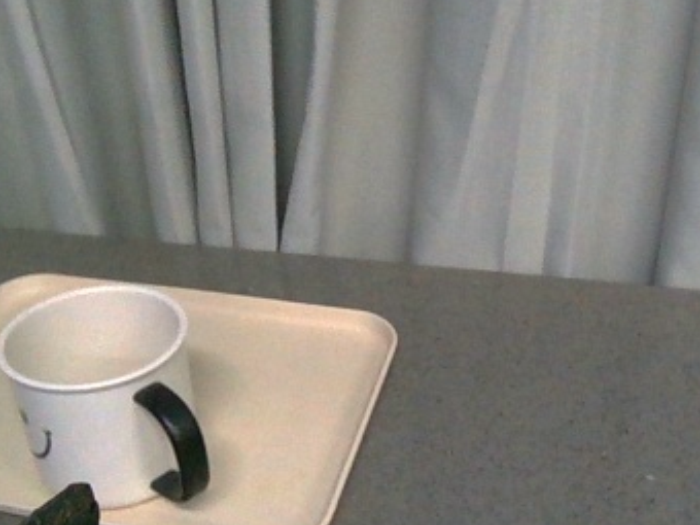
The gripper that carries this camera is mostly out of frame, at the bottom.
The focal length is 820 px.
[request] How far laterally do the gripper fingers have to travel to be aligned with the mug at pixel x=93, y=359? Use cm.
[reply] left by 16.4 cm
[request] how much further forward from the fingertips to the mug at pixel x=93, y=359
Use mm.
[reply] 311 mm
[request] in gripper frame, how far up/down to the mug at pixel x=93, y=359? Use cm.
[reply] down by 17.4 cm
